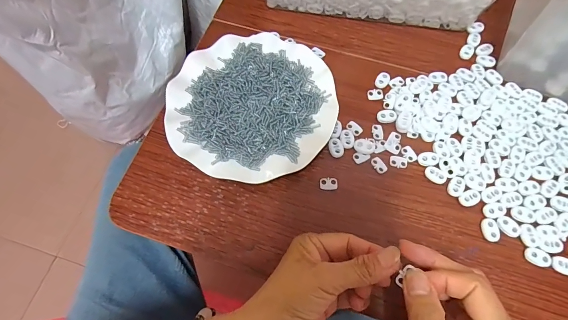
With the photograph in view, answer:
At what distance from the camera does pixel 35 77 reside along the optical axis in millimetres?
535

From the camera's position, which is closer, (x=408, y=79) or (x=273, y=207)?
(x=273, y=207)

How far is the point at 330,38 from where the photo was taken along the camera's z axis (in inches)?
15.88

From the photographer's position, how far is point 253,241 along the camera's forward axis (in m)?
0.301

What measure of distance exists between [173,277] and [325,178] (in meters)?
0.260

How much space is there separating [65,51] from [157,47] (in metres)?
0.206

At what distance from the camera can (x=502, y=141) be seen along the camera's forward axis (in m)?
0.336

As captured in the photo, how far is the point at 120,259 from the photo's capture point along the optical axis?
1.291 ft

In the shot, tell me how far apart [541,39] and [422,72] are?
0.152 m

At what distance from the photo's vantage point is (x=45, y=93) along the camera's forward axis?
562 mm

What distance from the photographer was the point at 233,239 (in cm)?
30.4

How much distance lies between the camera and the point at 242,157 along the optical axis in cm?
31.4

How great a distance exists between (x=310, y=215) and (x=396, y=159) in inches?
4.52

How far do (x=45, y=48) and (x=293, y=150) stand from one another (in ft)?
1.542

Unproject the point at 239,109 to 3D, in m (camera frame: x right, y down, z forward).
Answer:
(-0.050, -0.057, 0.341)

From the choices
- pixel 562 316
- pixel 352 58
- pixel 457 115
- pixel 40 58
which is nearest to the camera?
pixel 562 316

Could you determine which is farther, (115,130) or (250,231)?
(115,130)

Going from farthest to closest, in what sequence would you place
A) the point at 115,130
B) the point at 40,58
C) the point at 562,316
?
the point at 115,130, the point at 40,58, the point at 562,316

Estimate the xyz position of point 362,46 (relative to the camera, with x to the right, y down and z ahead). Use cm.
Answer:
(10.5, -15.0, 39.9)

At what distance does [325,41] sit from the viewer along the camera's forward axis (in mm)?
401

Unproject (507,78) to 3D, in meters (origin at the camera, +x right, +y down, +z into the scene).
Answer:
(0.272, -0.099, 0.367)

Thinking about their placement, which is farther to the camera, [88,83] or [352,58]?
[88,83]

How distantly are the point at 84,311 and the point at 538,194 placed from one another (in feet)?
1.755
